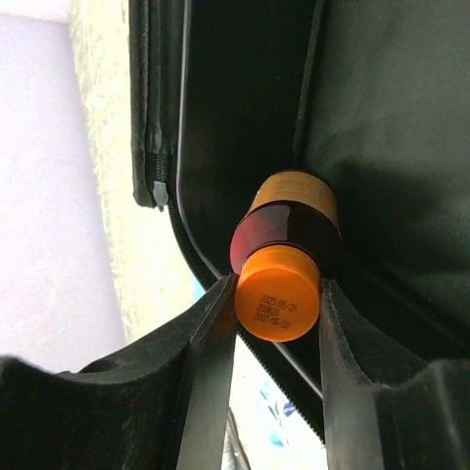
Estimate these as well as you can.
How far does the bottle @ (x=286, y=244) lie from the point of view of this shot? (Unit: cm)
14.8 centimetres
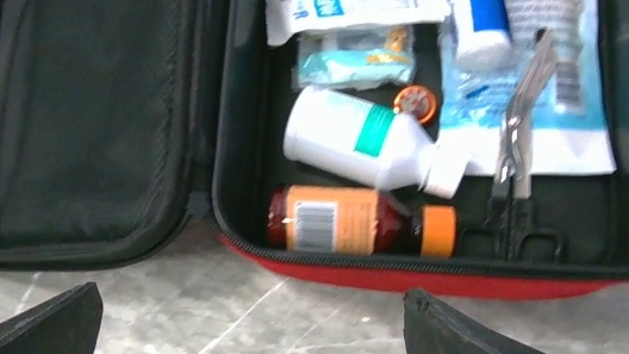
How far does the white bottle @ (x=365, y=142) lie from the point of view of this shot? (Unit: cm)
28.2 centimetres
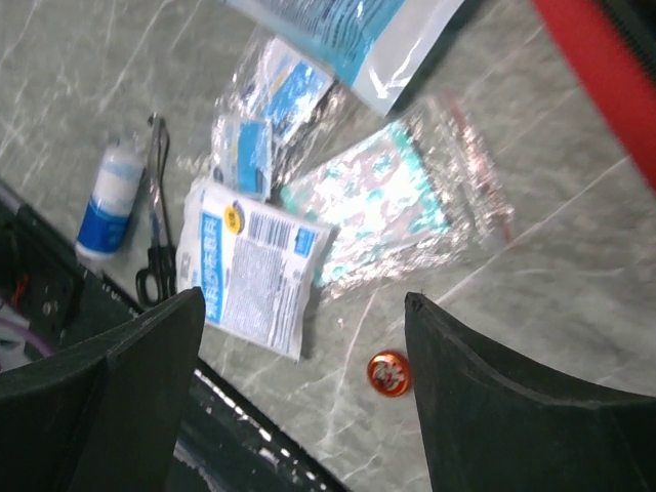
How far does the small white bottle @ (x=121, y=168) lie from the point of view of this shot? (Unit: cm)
32.2 centimetres
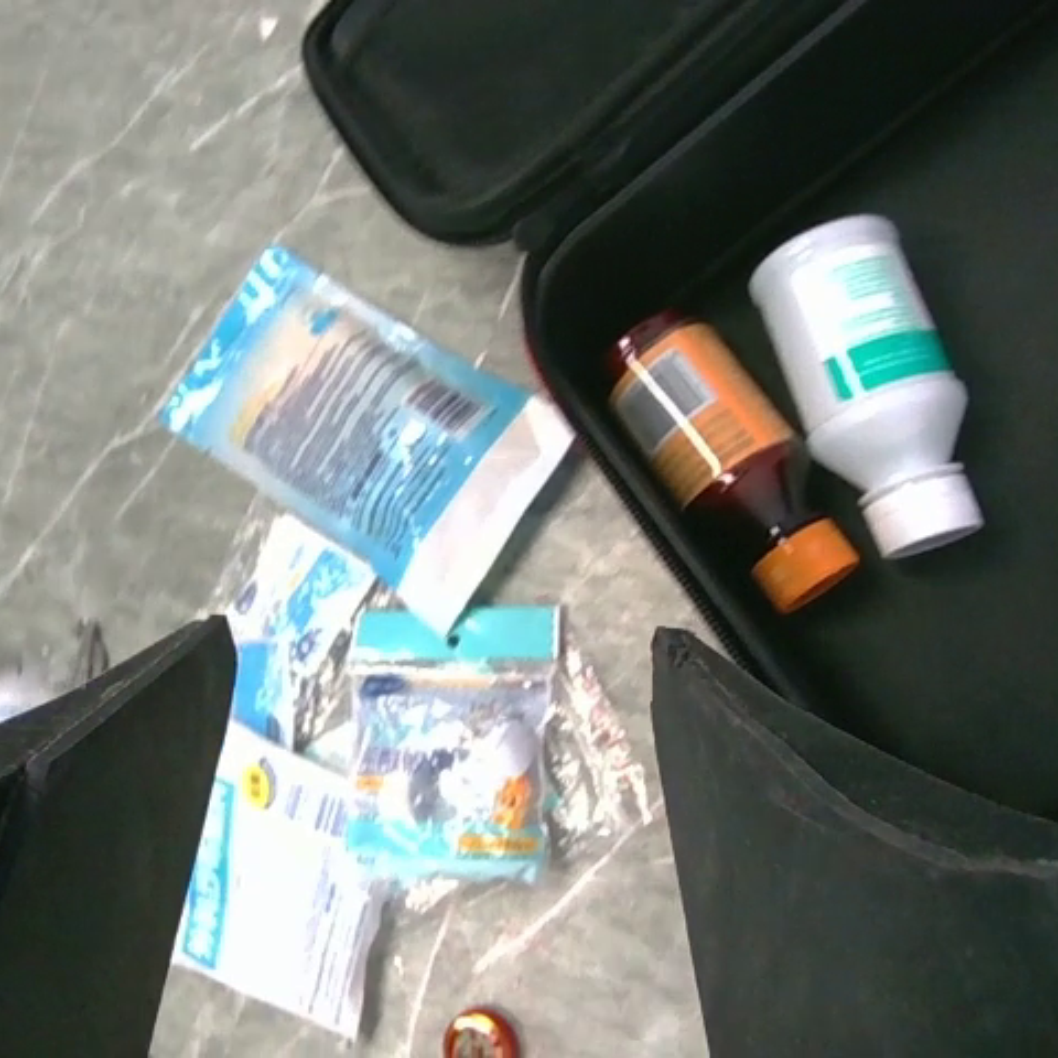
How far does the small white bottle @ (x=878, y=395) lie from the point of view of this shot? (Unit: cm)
27.6 centimetres
